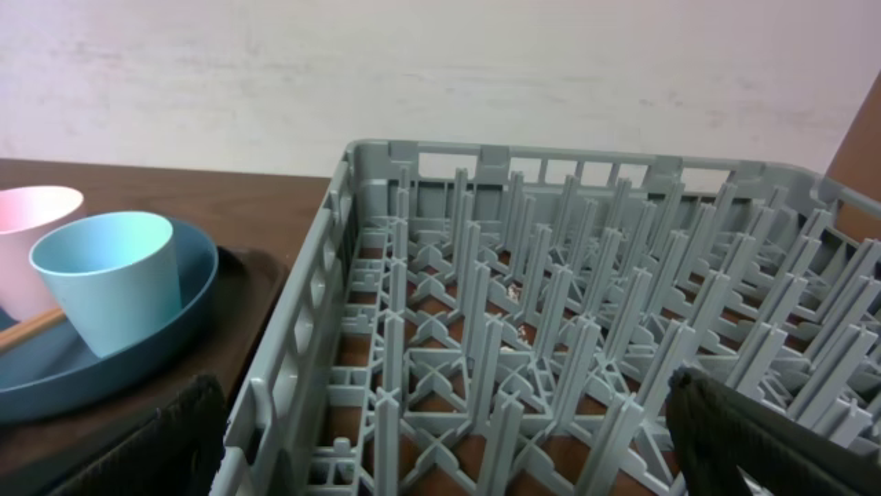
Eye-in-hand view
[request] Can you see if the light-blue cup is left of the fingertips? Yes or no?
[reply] yes
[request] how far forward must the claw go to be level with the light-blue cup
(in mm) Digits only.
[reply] 151
